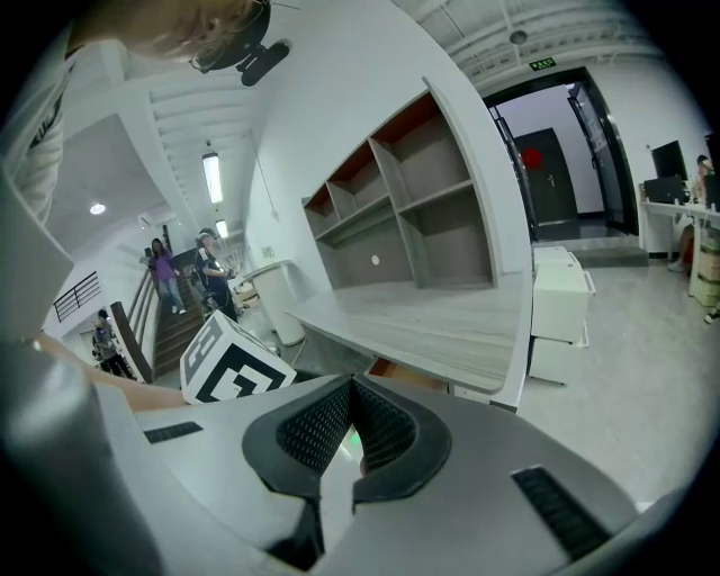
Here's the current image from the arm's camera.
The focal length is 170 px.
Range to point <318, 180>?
Roughly 930 millimetres.
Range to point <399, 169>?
Roughly 541 millimetres.
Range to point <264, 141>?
Roughly 1228 millimetres.
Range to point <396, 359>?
Roughly 274 millimetres.
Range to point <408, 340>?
Roughly 314 millimetres.
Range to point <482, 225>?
Roughly 444 millimetres.
